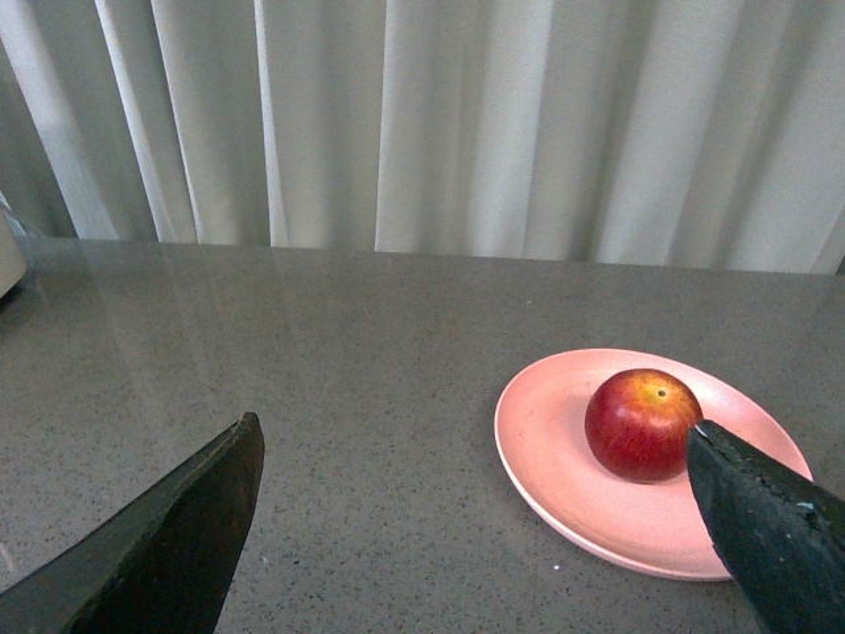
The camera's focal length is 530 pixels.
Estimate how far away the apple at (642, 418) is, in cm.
37.7
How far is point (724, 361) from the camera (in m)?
0.527
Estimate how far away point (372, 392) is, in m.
0.482
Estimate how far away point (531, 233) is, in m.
0.713
